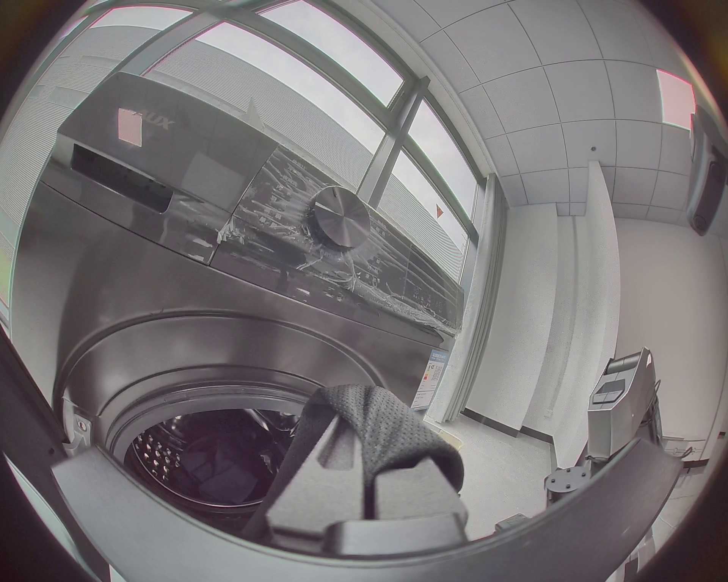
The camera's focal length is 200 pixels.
Can you tell me which is farther away, point column 418, row 147 or point column 291, row 405?
Answer:
Point column 418, row 147.
Between point column 418, row 147 and point column 228, row 220, how far is it? Measure in feet.
Answer:
5.3 feet.
how far away is point column 220, row 322 from the camera in this shot
Measure in feet.
Answer:
0.4 feet.
